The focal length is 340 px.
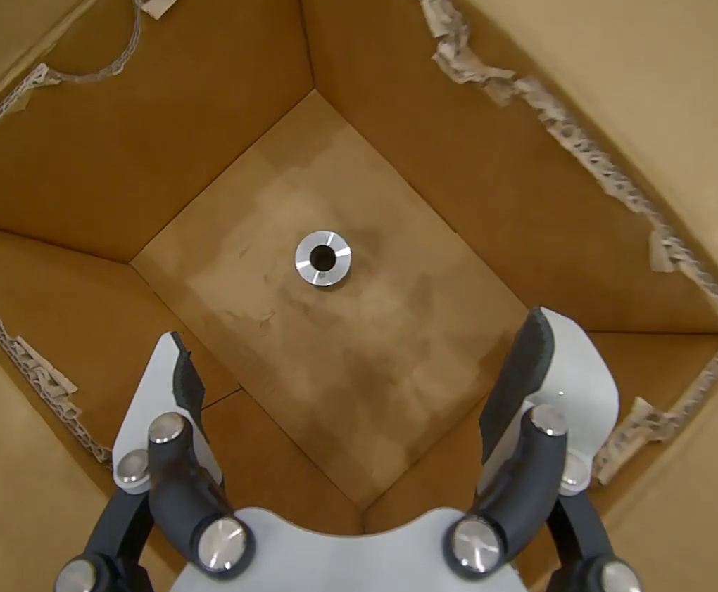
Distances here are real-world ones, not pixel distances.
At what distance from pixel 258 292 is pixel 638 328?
0.27 meters

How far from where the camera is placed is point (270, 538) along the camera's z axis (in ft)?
0.20

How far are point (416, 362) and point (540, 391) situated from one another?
8.06 inches

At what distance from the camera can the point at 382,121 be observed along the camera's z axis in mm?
254

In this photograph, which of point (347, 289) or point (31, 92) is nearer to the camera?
point (31, 92)

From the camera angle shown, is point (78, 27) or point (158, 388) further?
point (78, 27)

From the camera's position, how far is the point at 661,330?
17.1cm

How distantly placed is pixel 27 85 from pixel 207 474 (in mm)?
188

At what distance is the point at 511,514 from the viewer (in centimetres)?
6.5

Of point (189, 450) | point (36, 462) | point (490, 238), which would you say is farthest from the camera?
point (490, 238)

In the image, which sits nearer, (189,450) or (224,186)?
(189,450)

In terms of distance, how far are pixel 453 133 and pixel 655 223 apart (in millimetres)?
113

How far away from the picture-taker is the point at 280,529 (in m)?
0.06

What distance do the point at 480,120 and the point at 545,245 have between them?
0.09 meters

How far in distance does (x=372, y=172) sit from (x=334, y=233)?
0.07 meters

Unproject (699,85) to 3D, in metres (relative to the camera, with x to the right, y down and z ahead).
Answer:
(0.140, -0.087, 0.129)

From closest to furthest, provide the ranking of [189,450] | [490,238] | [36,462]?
1. [189,450]
2. [36,462]
3. [490,238]

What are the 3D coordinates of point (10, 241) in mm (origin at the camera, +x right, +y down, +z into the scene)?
(-196, -30, 183)

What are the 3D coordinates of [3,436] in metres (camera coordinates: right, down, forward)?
(-0.139, 0.055, 0.124)

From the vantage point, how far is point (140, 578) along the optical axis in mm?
71

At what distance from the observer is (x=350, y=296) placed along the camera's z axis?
288mm

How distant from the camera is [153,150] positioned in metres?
0.22

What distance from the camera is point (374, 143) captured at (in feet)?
0.95
